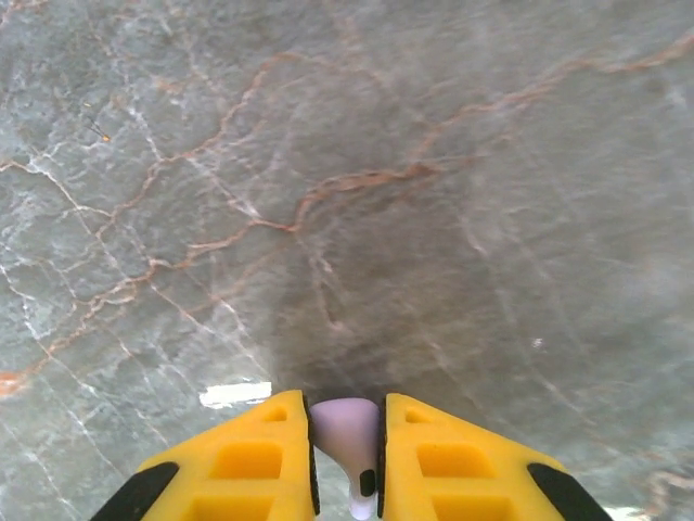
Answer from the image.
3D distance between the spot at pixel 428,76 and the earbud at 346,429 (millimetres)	73
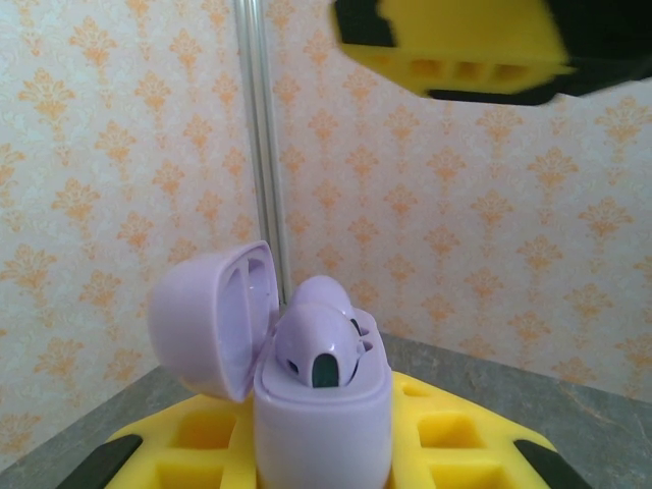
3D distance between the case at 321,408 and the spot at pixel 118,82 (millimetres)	590
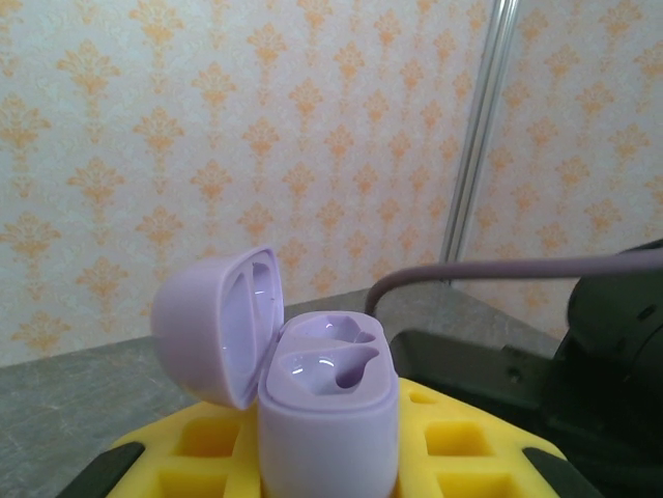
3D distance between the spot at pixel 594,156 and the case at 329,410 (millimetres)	811
